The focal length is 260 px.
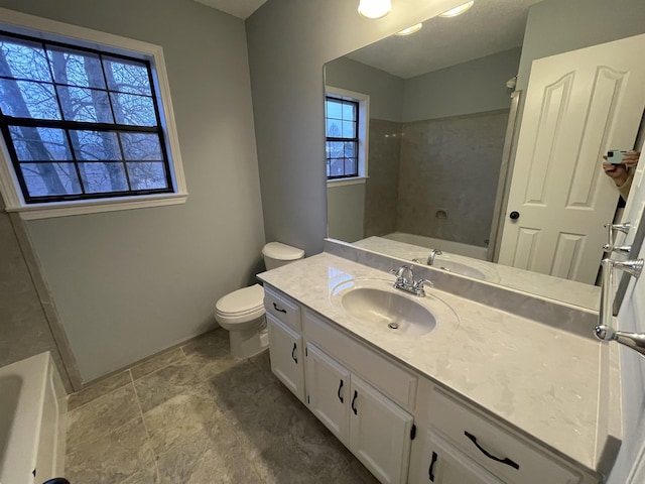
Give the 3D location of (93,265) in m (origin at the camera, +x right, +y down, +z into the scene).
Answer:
(-1.46, 0.15, 1.67)

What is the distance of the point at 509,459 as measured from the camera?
2.19 feet

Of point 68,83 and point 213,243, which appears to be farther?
point 213,243

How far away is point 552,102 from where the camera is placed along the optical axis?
0.89m

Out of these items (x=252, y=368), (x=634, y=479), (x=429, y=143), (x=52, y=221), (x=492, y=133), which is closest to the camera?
(x=634, y=479)

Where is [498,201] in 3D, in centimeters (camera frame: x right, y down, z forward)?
(72, -17, 108)

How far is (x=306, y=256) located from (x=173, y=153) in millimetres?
1184

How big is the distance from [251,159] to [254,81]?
0.59 m

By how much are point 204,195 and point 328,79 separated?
1220 mm

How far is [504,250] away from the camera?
3.59 ft

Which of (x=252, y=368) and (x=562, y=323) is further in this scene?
(x=252, y=368)

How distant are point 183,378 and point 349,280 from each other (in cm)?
139

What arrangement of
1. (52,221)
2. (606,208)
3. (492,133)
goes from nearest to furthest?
(606,208) → (492,133) → (52,221)

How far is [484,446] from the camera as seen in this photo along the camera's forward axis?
0.71m

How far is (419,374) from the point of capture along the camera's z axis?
0.81 m

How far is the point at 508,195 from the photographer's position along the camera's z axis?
3.45 feet

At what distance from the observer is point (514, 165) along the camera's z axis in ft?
3.32

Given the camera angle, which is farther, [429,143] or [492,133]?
[429,143]

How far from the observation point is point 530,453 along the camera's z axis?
0.63 meters

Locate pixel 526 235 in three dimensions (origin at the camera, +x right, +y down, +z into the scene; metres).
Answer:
(0.80, -0.03, 1.04)

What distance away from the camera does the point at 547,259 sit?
0.99 m

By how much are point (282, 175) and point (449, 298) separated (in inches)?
57.6

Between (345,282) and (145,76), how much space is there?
1.89 meters
